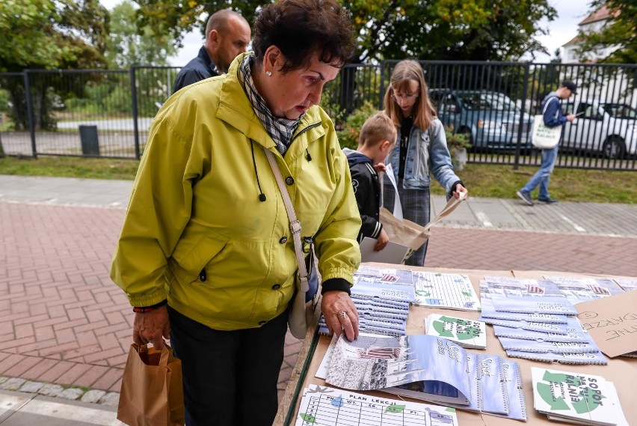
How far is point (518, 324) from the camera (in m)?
1.683
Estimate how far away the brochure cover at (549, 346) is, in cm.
155.5
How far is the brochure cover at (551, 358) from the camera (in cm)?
150.0
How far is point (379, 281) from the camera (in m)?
2.039
